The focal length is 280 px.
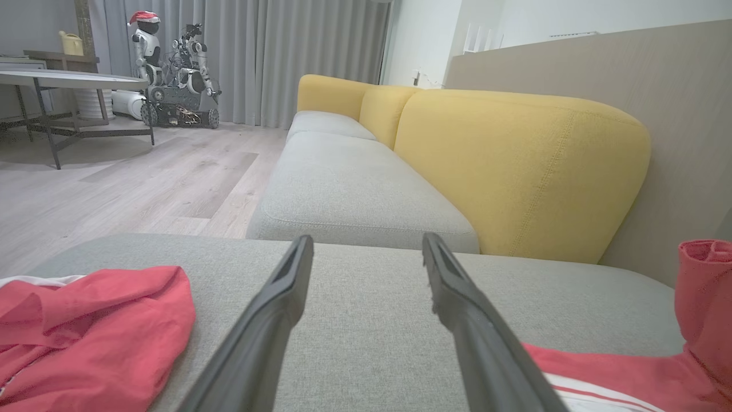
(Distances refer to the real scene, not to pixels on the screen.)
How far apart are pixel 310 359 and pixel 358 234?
1.244 feet

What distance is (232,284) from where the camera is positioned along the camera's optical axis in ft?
1.06

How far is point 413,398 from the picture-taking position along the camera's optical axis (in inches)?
9.04

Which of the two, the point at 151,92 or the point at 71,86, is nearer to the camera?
the point at 71,86

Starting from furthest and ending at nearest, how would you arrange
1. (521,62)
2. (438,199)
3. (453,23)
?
1. (453,23)
2. (521,62)
3. (438,199)

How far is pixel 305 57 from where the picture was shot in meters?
3.20

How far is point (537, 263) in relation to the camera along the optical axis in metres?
0.52

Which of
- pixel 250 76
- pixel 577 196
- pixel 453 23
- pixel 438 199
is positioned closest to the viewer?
pixel 577 196

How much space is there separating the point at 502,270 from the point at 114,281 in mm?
494

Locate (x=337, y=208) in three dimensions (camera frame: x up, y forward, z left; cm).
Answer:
(2.2, 64.1, 6.6)

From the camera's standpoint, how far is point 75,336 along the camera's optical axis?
0.18 metres

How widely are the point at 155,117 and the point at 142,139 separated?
593 mm

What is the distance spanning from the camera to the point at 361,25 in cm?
316.3

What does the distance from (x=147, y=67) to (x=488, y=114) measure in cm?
335.0

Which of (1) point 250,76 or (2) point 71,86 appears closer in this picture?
(2) point 71,86

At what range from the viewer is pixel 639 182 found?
629 mm

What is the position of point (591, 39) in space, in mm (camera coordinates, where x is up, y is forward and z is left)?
(546, 814, -686)

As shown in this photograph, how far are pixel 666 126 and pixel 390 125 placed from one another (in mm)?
1242

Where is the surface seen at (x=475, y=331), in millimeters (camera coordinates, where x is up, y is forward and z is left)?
(-28, 67, -26)

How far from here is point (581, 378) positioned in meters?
0.23

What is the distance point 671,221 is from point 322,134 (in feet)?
4.30

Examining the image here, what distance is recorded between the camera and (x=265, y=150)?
2.41 metres

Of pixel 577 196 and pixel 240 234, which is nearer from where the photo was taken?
pixel 577 196
